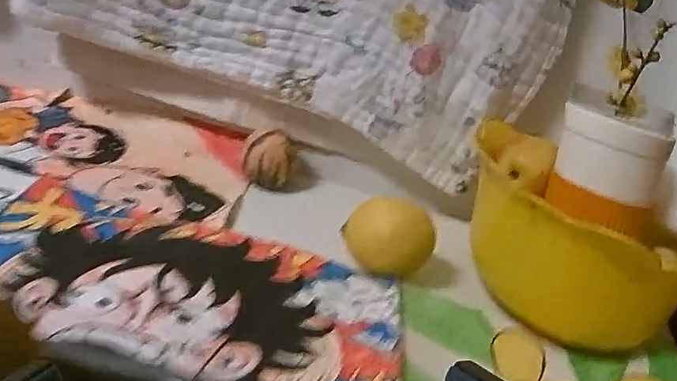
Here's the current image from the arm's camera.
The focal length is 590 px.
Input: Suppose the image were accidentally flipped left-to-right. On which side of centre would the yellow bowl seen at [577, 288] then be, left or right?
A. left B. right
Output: A. left
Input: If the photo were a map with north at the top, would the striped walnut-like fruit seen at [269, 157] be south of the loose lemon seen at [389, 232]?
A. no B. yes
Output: A. no
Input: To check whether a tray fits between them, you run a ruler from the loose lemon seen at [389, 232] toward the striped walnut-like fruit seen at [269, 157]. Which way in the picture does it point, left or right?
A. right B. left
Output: B. left
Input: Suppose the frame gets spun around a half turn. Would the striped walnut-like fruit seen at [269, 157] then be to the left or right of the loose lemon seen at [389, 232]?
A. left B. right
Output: B. right
